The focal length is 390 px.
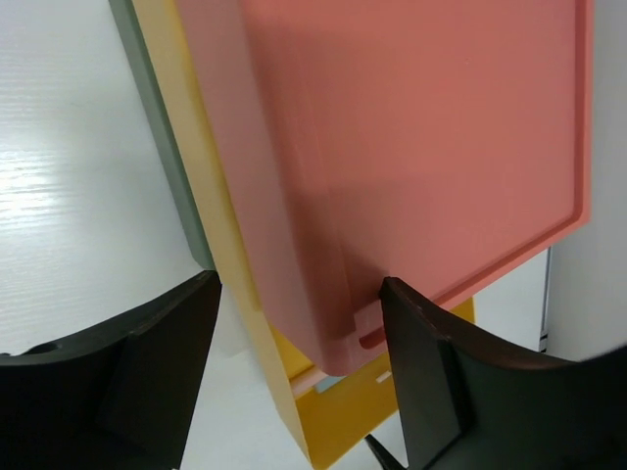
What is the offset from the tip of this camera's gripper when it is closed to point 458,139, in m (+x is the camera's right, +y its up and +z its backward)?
(0.064, 0.056, -0.004)

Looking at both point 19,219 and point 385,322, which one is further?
point 19,219

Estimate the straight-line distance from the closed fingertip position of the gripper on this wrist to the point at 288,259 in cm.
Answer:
2.2

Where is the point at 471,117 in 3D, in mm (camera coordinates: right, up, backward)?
(64, 49, -156)

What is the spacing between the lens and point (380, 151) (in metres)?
0.131

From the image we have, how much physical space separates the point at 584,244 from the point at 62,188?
2.456 feet

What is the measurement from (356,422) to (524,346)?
0.462 m

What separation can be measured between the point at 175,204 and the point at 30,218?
0.098 metres

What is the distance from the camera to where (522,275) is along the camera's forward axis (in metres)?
0.596

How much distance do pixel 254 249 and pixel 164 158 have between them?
0.580ft

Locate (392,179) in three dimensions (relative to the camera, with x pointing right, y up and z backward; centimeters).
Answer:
(2.8, 2.1, -13.6)

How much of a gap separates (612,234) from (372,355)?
660mm

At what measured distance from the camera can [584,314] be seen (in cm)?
67.3

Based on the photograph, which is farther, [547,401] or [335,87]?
[335,87]

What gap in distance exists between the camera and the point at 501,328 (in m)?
0.591

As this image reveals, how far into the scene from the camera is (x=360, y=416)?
1.003 ft

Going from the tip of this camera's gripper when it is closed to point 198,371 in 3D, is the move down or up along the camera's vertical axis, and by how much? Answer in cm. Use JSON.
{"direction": "down", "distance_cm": 2.7}

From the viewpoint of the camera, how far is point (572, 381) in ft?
0.139

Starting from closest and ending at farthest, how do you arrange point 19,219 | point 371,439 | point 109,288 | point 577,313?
point 19,219 → point 109,288 → point 371,439 → point 577,313

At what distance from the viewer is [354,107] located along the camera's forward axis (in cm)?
12.2

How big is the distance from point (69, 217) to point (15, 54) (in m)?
0.109

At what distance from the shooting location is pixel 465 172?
0.522 feet

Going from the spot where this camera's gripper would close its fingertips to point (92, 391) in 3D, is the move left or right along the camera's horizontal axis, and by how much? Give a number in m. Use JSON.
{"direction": "left", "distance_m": 0.033}

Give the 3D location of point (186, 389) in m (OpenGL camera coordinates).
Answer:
(-0.038, -0.045, -0.115)

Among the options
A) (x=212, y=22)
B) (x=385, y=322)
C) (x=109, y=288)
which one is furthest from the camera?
(x=109, y=288)

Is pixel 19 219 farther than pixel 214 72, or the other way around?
pixel 19 219

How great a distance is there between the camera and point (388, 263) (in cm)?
14.3
